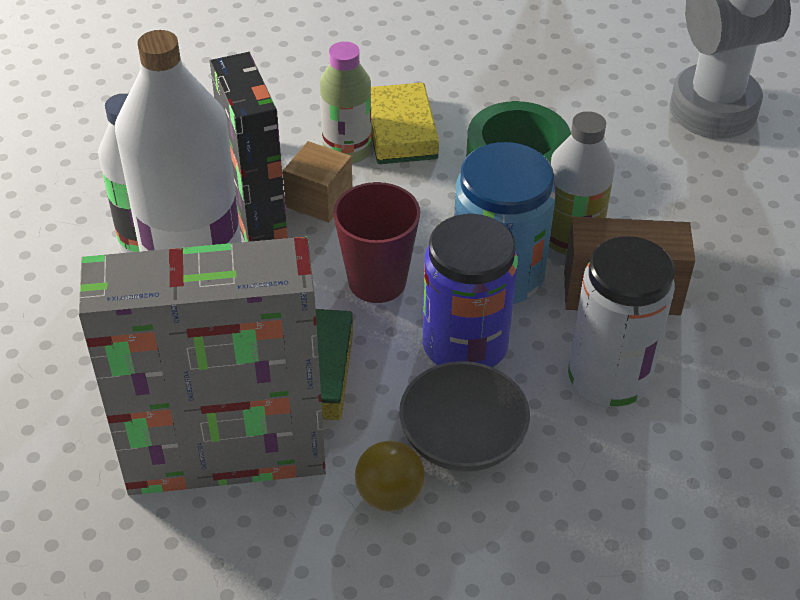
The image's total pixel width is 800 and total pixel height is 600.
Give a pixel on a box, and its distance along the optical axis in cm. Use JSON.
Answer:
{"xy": [252, 146], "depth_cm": 113.2}

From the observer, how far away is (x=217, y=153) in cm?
99.8

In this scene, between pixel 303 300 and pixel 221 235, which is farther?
pixel 221 235

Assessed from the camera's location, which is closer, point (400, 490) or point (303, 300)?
point (303, 300)

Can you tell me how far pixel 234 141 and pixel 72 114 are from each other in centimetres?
31.5

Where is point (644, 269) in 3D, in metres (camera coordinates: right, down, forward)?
(0.197, -0.025, 1.019)

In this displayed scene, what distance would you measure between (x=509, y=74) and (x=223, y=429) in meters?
0.614

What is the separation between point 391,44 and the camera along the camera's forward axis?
1.458m

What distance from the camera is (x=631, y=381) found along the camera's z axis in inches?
42.45

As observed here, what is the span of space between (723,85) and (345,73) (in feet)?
1.302

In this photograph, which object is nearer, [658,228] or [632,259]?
[632,259]

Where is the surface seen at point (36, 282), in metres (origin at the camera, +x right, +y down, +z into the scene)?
(-0.345, -0.017, 1.204)

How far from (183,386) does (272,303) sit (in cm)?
11.0

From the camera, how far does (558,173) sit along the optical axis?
3.778 feet

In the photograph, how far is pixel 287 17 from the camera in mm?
1492

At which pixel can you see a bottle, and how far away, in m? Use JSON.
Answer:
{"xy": [580, 179], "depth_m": 1.142}

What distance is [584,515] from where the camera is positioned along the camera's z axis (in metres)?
1.035

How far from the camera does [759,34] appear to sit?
1266mm

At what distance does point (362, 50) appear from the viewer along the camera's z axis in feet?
4.758
